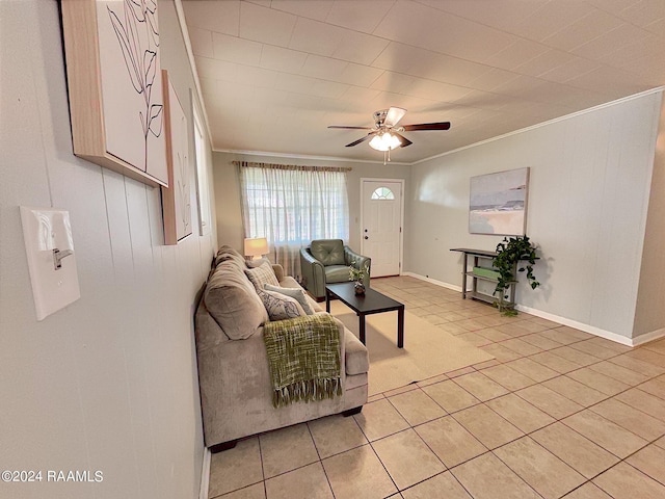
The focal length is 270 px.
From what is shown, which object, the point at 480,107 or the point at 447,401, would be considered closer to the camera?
the point at 447,401

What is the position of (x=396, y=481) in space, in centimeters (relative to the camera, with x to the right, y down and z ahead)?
(33, 119, 140)

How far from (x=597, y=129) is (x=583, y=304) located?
1.88 m

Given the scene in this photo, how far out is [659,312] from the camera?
286cm

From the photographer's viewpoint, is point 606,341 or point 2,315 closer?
point 2,315

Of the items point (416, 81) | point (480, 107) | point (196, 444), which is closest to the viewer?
point (196, 444)

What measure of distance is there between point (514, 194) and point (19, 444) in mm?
4438

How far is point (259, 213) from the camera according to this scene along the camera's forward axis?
4.57 meters

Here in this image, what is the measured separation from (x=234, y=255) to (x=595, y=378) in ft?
11.1

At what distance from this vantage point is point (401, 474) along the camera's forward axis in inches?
56.6

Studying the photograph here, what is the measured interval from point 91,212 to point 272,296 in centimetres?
142

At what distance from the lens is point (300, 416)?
168 centimetres

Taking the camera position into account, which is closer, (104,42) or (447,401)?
(104,42)

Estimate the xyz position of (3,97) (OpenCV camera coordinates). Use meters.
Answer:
(-0.34, -0.16, 0.28)

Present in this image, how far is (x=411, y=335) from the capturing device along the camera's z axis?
2.99 meters

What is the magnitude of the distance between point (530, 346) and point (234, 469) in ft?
9.29

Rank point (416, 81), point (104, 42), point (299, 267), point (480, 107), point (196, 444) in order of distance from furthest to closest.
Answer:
point (299, 267), point (480, 107), point (416, 81), point (196, 444), point (104, 42)

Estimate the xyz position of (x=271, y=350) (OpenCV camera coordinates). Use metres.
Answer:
(-0.34, 0.57, 1.54)

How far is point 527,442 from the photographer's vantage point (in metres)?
1.62

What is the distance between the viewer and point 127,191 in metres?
0.63

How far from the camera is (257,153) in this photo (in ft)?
14.9

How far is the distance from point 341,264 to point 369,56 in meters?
3.34

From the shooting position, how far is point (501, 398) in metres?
1.99
